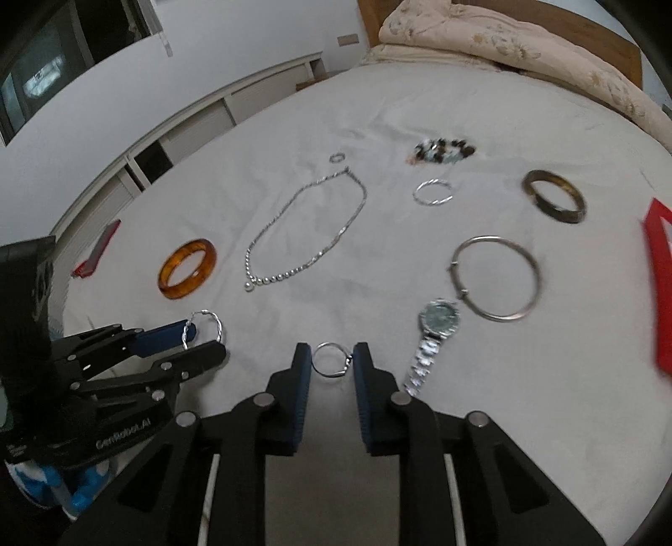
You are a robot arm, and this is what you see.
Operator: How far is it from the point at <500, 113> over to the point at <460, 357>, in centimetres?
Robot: 46.0 cm.
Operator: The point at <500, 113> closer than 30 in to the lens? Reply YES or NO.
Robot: YES.
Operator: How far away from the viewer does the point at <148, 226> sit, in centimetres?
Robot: 36.3 cm.
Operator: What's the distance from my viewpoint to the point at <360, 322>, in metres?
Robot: 0.158 m.
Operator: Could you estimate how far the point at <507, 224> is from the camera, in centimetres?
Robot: 17.2 cm.
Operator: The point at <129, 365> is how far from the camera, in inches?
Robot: 7.2 in.
